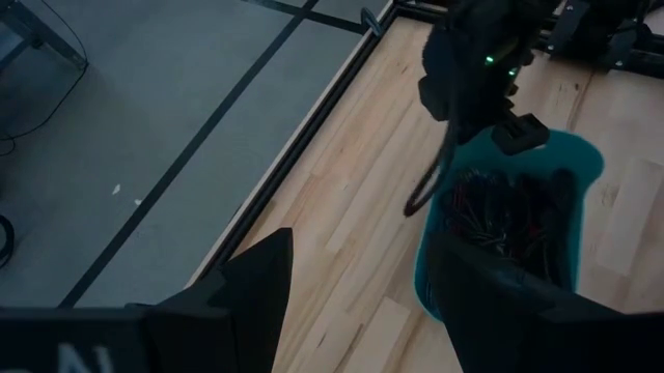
<question>Give the horizontal offset in the image from the fingertips to the bin at (x=581, y=161).
A. right 28.7 cm
B. left 28.7 cm</question>
<answer>A. right 28.7 cm</answer>
<question>How far does the bin at (x=581, y=161) lie from the point of view of this shot?
A. 67.8 cm
B. 40.1 cm</question>
<answer>B. 40.1 cm</answer>
